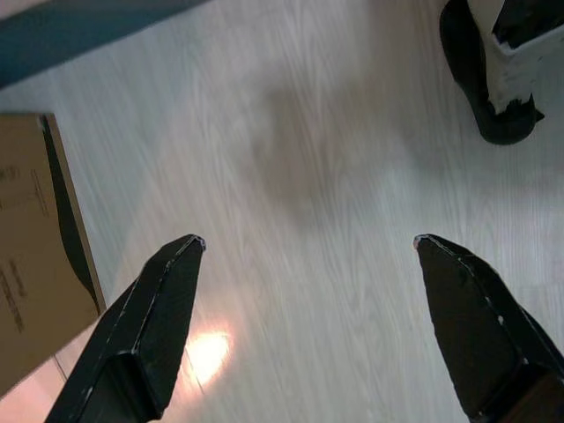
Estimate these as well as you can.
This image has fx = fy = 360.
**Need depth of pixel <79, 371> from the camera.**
64 mm

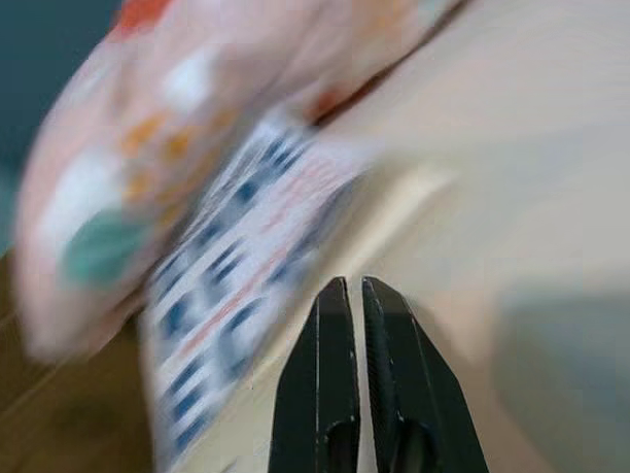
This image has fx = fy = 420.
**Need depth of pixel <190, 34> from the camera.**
257 mm

